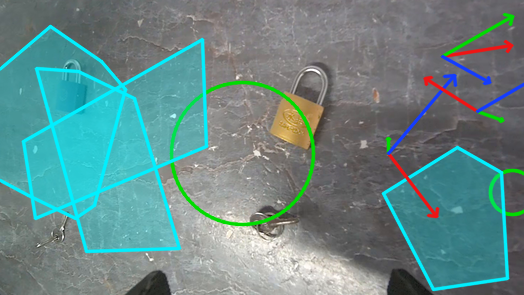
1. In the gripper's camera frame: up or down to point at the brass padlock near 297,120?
up
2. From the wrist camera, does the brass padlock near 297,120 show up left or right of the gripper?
right
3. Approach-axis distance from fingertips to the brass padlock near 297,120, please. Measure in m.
0.065
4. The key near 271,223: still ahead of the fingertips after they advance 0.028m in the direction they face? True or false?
true
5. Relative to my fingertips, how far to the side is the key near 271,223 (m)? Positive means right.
-0.003
